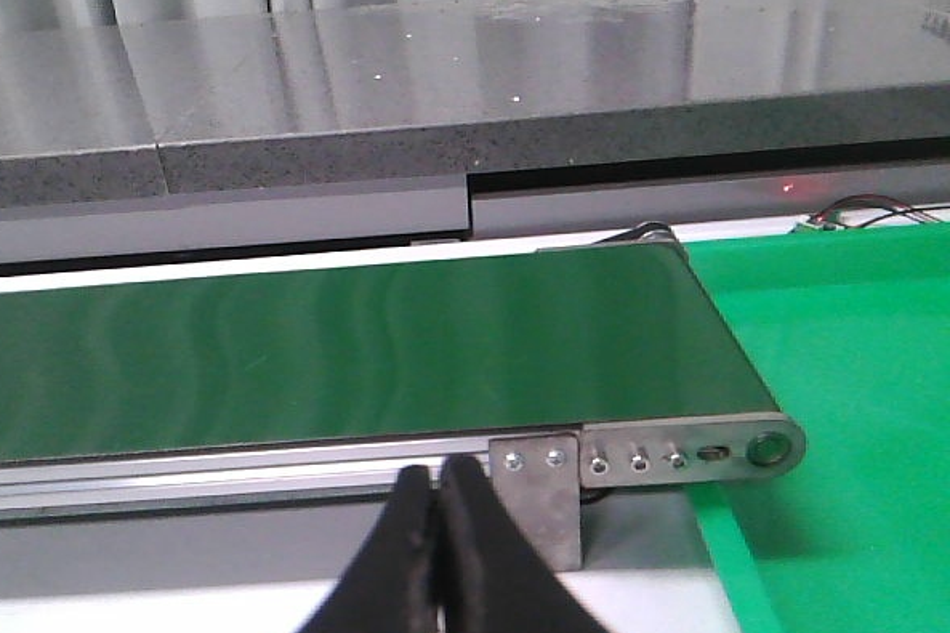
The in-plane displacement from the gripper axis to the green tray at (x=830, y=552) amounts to 154 millimeters right and 132 millimeters down.
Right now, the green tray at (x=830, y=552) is 261 millimeters from the gripper tips.
